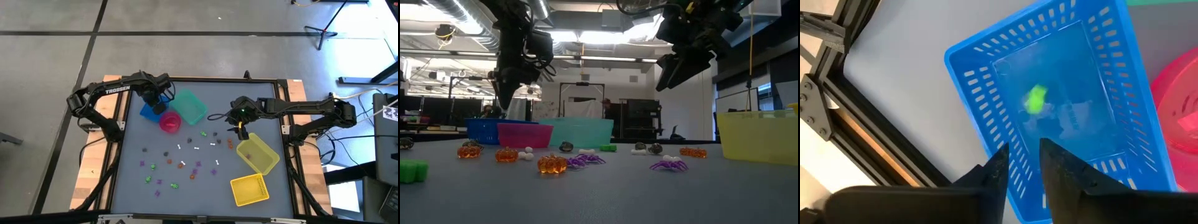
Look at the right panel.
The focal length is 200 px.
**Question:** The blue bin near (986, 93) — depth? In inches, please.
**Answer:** 6.7 in

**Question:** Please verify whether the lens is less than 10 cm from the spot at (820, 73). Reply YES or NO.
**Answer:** NO

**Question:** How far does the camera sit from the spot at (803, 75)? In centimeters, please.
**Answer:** 23.9 cm

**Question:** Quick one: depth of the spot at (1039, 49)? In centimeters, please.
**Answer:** 17.5 cm

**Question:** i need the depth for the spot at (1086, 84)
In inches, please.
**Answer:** 6.8 in

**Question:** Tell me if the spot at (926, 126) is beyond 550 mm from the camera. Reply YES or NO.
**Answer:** NO

